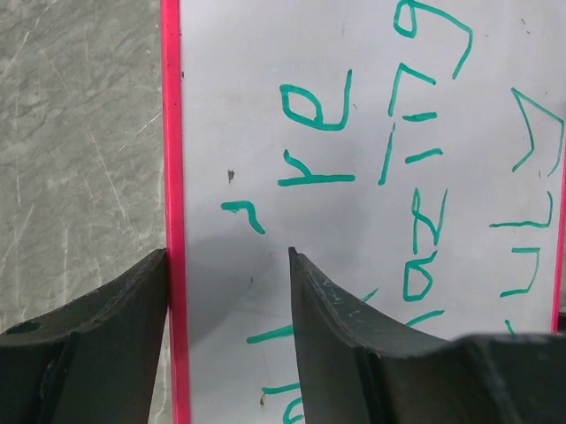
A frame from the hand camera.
<question>Nearer to camera: the spot at pixel (356, 136), or the spot at pixel (145, 198)?</question>
<answer>spot at pixel (356, 136)</answer>
<question>Can you tell if the spot at pixel (552, 28) is closer to the camera than the spot at pixel (7, 193)? Write 1 for yes and 0 for no.</question>
<answer>1</answer>
<question>The spot at pixel (75, 201) vs the spot at pixel (351, 344), which is nearer the lens?</question>
<answer>spot at pixel (351, 344)</answer>
<question>In this image, is the spot at pixel (49, 223) over 0.17 m away from the camera? Write 1 for yes and 0 for no.</question>
<answer>1</answer>
<question>How far is it from the spot at pixel (351, 344) over to the spot at pixel (7, 193)? Answer in m. Round it. Number only.</question>
<answer>0.39</answer>
<question>I need the actual distance from the spot at pixel (145, 198) to the spot at pixel (356, 136), not the on-screen one. Answer in m. Round it. Number only.</question>
<answer>0.22</answer>
<question>how far between the spot at pixel (552, 28) and the spot at pixel (75, 201)
Answer in m. Round it. Number only.</question>
<answer>0.38</answer>
